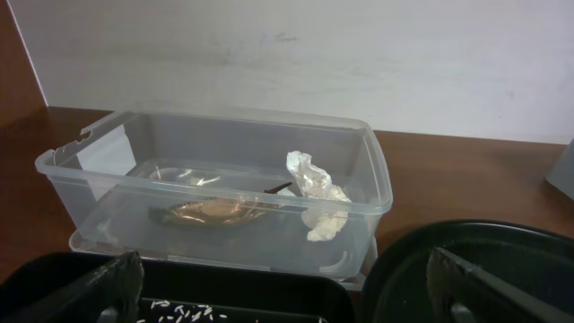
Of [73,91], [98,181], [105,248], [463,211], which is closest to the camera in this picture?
[98,181]

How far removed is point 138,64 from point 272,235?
0.50 meters

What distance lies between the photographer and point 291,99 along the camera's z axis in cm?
60.1

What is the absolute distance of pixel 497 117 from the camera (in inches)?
23.55

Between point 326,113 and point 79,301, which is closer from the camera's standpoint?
point 79,301

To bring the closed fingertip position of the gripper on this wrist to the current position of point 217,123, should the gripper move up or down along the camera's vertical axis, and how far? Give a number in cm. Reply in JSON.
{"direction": "up", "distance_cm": 8.8}

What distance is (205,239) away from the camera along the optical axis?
32.3 cm

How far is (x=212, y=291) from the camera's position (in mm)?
256

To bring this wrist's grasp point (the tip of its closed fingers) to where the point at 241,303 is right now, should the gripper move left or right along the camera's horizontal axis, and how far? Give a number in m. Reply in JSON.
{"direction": "left", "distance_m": 0.040}

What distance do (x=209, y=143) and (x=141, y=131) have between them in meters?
0.09

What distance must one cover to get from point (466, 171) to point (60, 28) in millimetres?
796

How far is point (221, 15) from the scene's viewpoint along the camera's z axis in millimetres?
529

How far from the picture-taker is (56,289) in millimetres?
257

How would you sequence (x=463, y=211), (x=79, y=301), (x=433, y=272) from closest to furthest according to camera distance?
(x=79, y=301)
(x=433, y=272)
(x=463, y=211)

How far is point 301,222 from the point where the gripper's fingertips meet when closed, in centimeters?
15.3

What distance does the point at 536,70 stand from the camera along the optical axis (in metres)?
0.55

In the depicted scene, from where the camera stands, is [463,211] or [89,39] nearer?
[463,211]

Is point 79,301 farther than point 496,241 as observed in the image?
No

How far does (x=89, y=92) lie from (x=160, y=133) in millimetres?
326

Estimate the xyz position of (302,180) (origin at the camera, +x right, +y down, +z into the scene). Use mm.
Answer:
(18, 22, 352)

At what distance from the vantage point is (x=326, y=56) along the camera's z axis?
556 millimetres

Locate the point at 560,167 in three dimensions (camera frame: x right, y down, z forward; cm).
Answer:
(44.1, 0.8, 46.5)

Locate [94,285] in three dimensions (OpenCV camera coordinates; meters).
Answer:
(-0.048, 0.031, 0.071)

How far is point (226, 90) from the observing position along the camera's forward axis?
1.959 ft

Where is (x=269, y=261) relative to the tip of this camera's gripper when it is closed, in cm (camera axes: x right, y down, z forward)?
(-1.7, 6.6, 19.8)

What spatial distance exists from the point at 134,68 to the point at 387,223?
555 millimetres

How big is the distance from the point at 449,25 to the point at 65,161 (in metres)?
0.61
